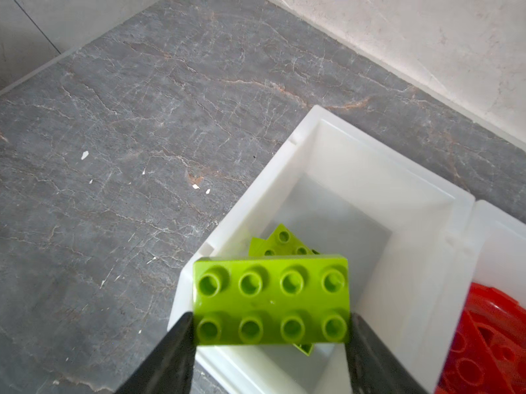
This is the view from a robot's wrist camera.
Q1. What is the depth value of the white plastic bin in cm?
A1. 16.1 centimeters.

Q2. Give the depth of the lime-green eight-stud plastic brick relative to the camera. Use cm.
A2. 7.8 centimeters.

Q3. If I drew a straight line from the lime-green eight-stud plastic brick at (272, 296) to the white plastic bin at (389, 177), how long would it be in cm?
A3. 12.7 centimeters.

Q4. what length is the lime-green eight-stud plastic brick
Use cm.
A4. 5.4 centimeters.

